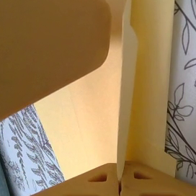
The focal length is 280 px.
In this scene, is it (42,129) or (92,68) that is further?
(42,129)

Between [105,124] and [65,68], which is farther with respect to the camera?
[105,124]

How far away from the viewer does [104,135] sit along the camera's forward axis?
102mm

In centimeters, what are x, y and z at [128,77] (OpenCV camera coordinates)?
(0.8, -0.6, 7.7)

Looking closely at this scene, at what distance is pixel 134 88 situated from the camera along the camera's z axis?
80mm

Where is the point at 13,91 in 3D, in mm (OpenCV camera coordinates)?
(-16, -1, 55)

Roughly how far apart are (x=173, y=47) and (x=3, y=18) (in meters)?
0.04

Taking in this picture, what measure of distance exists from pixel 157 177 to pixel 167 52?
35 millimetres

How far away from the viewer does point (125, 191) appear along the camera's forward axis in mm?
73

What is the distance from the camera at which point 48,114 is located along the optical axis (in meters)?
0.14

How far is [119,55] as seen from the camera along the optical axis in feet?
0.28

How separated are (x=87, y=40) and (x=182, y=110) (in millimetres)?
31

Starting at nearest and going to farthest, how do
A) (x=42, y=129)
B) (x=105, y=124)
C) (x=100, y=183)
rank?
(x=100, y=183) < (x=105, y=124) < (x=42, y=129)

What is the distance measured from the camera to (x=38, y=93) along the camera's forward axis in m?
0.06

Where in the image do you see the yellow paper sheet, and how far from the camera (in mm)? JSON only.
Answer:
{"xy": [130, 74], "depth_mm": 77}

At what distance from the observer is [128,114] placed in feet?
0.27

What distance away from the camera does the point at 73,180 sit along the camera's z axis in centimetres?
8.1
